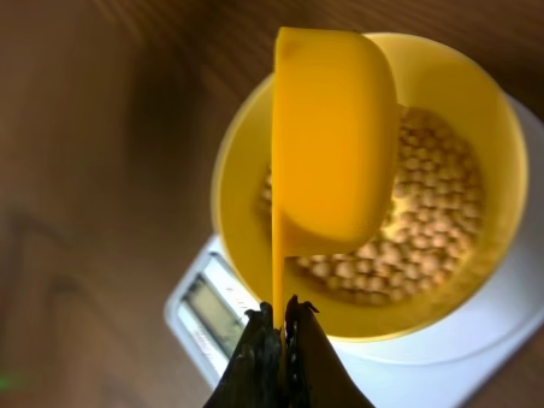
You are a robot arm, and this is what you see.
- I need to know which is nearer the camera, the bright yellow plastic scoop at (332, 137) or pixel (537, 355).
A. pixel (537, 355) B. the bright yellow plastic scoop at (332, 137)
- B
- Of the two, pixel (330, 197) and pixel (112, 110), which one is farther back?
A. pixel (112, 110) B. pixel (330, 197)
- A
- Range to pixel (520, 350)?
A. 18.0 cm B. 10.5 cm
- A
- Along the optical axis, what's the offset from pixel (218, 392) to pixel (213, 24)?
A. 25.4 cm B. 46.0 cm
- A
